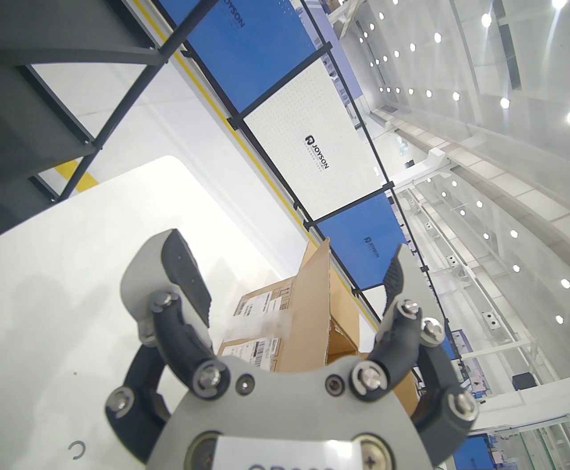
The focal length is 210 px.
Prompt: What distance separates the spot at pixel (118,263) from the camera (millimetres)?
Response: 321 mm

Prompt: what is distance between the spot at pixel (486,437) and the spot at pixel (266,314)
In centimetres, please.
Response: 717.3 cm

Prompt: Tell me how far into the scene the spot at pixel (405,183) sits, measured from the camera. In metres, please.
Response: 5.204 m

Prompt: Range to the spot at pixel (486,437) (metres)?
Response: 4.014 m

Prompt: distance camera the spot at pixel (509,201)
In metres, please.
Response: 4.026 m

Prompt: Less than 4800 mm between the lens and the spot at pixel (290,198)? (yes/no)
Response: yes

